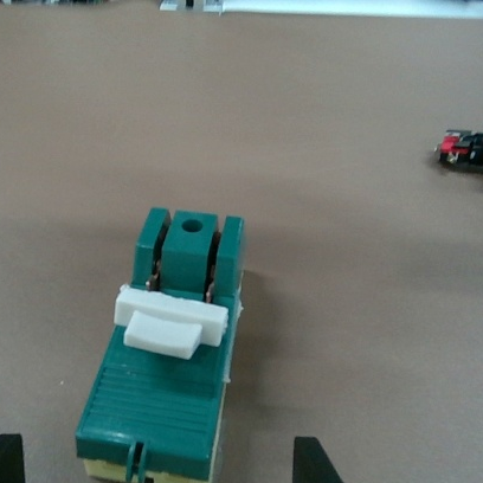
1. How much lateral travel brings the tool tip in line with the cream-white lever?
right: 4 millimeters
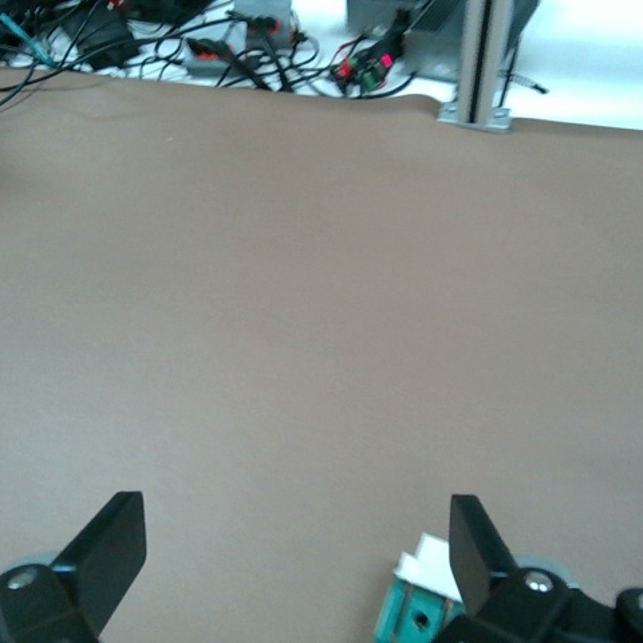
2. How much lateral travel brings the tool tip in line with the switch @ (419, 603)?
right: 59 millimeters
